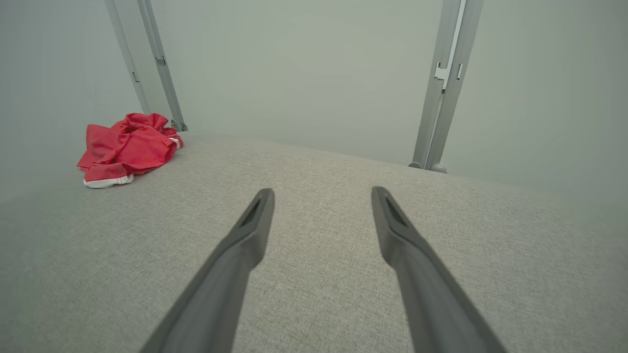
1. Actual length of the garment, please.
~20.5 centimeters
